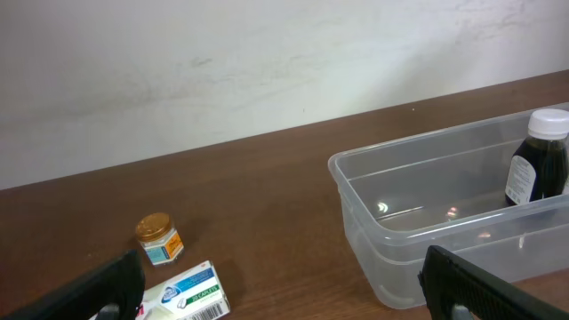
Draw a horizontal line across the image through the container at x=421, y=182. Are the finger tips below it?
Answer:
Yes
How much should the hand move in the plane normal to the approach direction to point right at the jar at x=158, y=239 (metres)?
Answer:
Left 0.139 m, down 0.143 m
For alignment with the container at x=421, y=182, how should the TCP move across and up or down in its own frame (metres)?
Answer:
Right 0.158 m, down 0.098 m
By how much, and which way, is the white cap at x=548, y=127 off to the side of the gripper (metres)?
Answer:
Right 0.248 m
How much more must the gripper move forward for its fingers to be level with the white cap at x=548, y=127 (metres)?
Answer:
~0.186 m
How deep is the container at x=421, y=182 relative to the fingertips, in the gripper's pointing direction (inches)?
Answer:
~8.6 in
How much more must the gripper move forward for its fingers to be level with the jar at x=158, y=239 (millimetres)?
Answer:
~173 mm
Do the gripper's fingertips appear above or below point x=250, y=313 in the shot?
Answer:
Above
